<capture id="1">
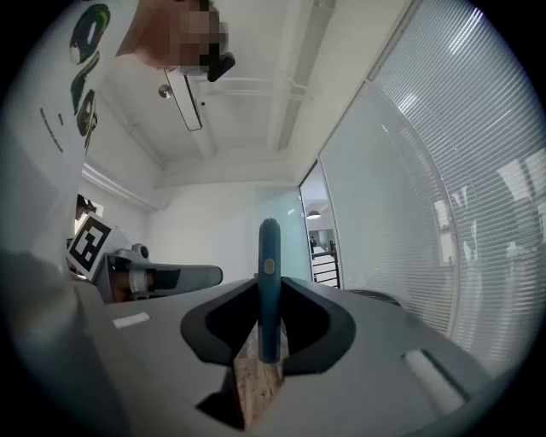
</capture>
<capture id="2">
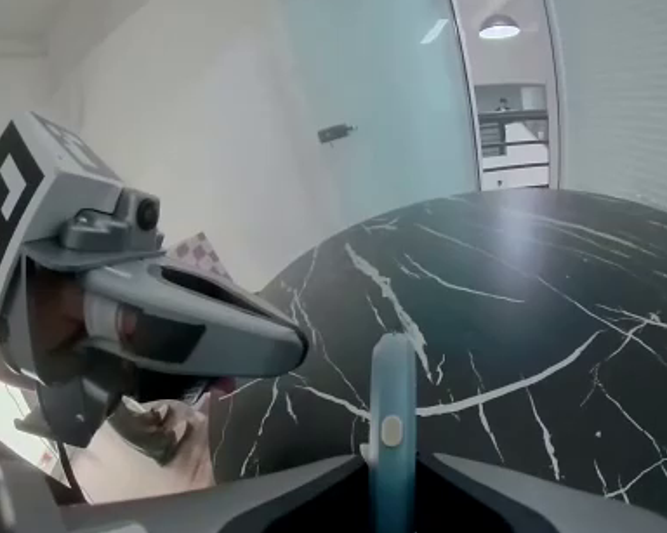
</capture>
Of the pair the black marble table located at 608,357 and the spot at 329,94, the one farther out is the spot at 329,94.
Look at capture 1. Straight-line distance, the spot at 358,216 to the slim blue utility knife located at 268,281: 127 cm.
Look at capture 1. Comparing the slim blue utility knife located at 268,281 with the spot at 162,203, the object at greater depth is the spot at 162,203.
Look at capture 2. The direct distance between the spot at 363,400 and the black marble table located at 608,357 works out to 20 cm.
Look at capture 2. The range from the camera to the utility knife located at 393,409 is 8 cm.
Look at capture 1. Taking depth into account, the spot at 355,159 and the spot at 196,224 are 251 cm apart.
